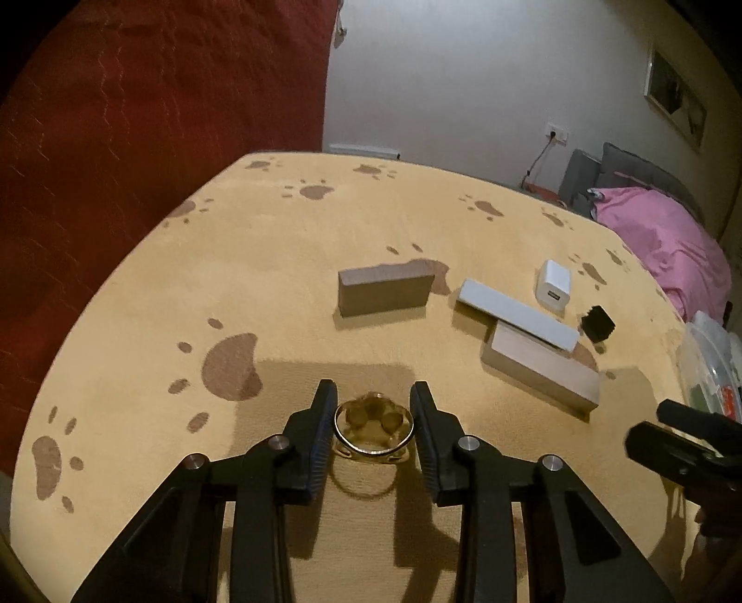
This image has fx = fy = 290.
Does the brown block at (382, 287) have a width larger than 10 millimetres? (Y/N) Y
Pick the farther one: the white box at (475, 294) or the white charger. the white charger
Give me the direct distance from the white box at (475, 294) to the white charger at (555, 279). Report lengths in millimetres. ~103 millimetres
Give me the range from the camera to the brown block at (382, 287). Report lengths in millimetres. ~170 millimetres
